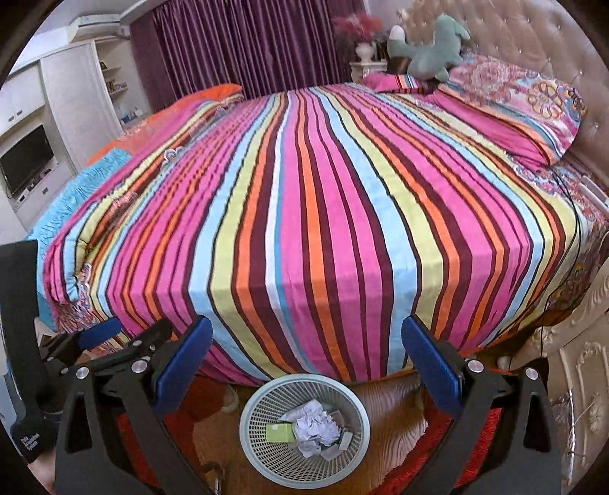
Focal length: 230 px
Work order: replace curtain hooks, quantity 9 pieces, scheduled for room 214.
Q: Is it more than 200 millimetres from the camera to the spot at pixel [334, 321]? Reply YES or NO.
A: YES
Q: Please report the distance between the lens and the paper located at [315, 424]. [mm] Just the number.
A: 400
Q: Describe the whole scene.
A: The view is of a bedroom filled mostly by a bed with a bright cover, pillows and a stuffed toy near a tufted headboard. Behind it are purple curtains, with pale cabinets and a dark screen on the left. In the foreground, black gripper parts with blue pads reach in on either side of a light-colored bin holding crumpled paper.
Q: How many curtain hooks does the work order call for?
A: 9 pieces
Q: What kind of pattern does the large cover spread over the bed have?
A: Multicolored stripes
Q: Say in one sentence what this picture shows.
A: A robot gripper's view of a bedroom shows a bed with a colorful cover and a small bin of crumpled paper on the floor in front of it.
